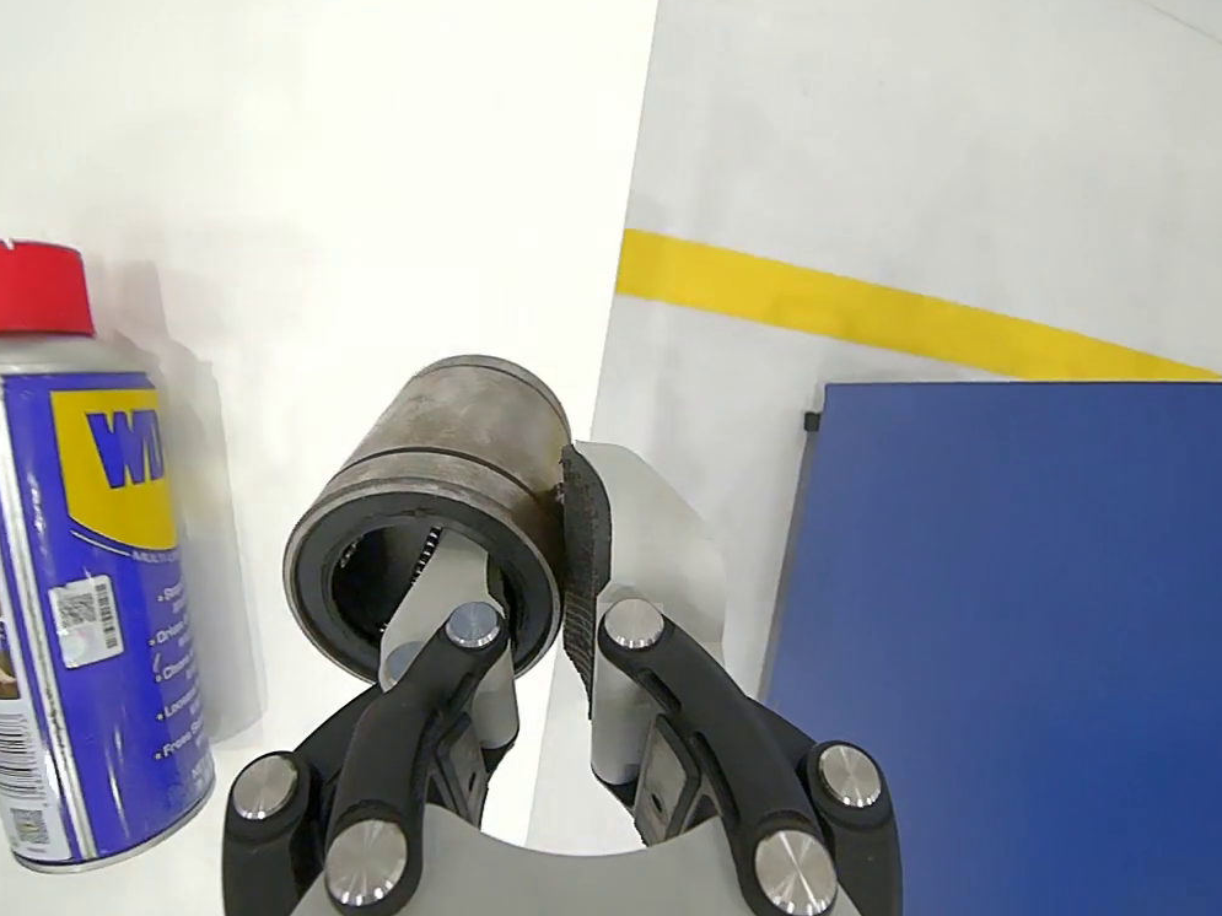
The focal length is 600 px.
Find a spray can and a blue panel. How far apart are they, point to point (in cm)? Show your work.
Spray can: pixel (59, 594), depth ≈ 16.5 cm
Blue panel: pixel (1080, 696), depth ≈ 45.9 cm
Gap in the image plane ≈ 57.1 cm
Depth gap = 45.9 - 16.5 = 29.4 cm
Straight-line distance = √(gap in the image plane² + depth gap²) = √(57.1² + 29.4²) = 64.2 cm
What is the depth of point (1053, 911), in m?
0.45
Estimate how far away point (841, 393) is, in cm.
88.5
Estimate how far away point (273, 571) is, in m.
0.23
